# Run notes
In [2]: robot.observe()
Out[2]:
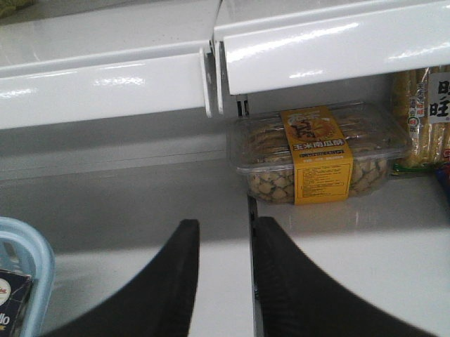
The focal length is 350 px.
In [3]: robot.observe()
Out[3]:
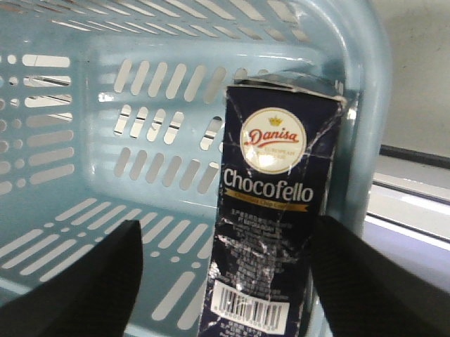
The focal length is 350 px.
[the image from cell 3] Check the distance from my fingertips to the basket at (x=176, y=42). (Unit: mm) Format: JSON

{"answer_mm": 209}

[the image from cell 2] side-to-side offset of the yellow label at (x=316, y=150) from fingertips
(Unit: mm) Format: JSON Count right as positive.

{"right_mm": 121}

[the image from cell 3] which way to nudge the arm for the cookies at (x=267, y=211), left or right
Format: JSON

{"answer": "right"}

